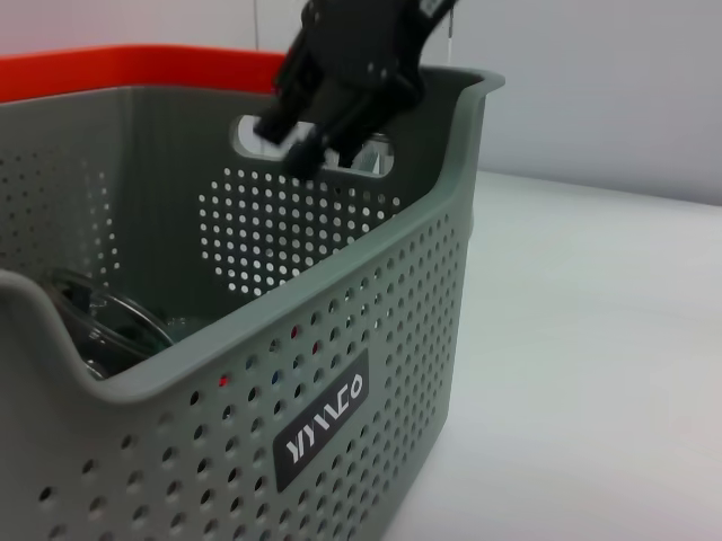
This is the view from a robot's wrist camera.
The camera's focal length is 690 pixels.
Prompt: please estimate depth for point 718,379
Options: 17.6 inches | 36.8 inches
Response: 17.6 inches

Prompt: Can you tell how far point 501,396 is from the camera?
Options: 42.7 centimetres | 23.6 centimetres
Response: 42.7 centimetres

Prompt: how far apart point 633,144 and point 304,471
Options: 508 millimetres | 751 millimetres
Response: 751 millimetres

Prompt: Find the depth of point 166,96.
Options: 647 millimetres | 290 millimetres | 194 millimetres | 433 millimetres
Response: 433 millimetres

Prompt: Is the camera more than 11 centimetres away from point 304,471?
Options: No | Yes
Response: Yes

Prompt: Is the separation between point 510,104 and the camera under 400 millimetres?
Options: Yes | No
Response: No

